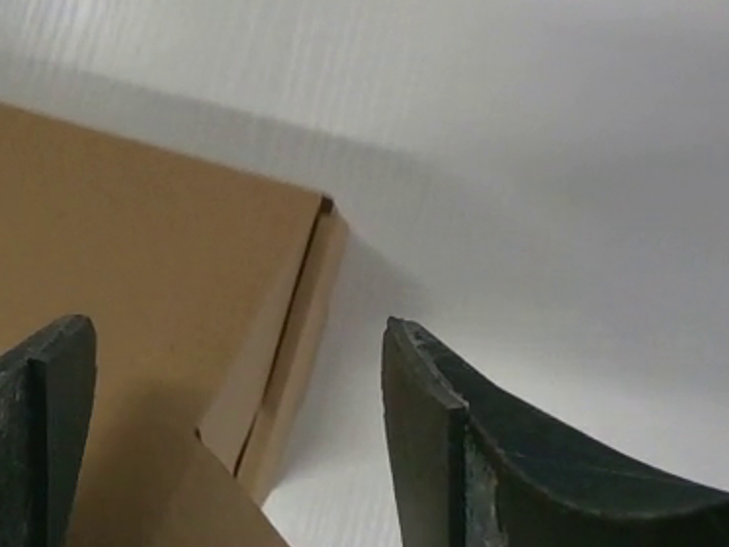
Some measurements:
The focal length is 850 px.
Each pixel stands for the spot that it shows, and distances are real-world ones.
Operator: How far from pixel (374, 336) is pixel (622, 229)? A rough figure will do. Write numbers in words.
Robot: three inches
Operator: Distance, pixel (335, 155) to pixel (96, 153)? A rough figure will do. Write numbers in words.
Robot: three inches
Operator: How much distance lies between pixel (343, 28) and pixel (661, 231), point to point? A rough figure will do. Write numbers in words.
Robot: five inches
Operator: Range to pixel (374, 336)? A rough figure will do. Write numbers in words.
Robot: eleven inches
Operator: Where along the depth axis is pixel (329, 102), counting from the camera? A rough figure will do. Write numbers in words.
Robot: eleven inches
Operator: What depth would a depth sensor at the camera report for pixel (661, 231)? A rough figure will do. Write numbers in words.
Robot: eleven inches
